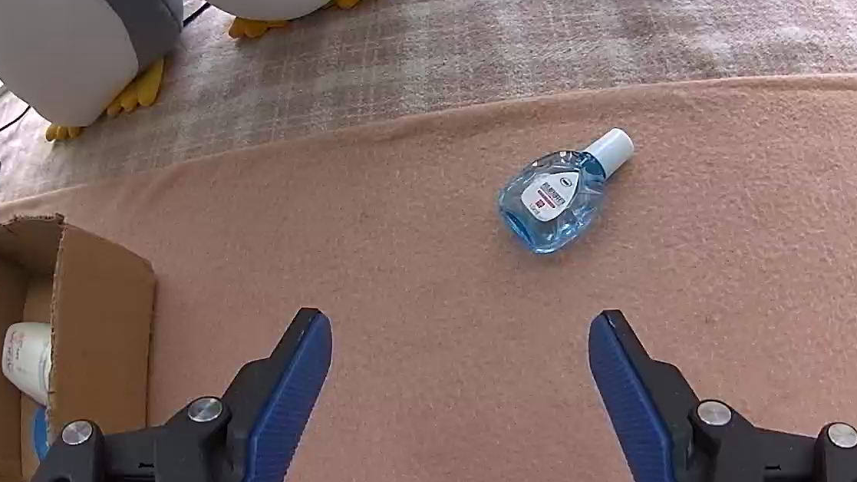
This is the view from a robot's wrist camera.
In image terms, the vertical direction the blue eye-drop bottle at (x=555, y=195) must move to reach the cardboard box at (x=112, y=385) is down.
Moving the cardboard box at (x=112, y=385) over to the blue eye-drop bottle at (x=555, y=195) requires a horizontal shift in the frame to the right.
